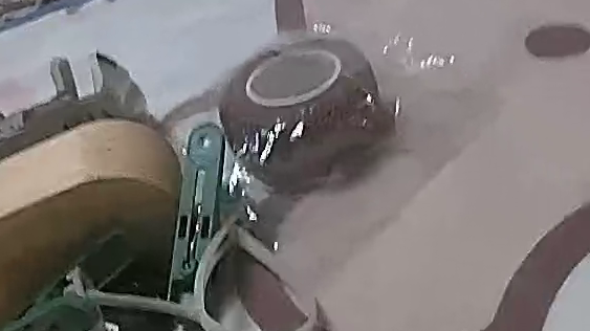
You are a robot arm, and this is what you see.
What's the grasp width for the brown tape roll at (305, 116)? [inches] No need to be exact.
2 inches.
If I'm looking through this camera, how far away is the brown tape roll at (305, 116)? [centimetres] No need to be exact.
17 centimetres.
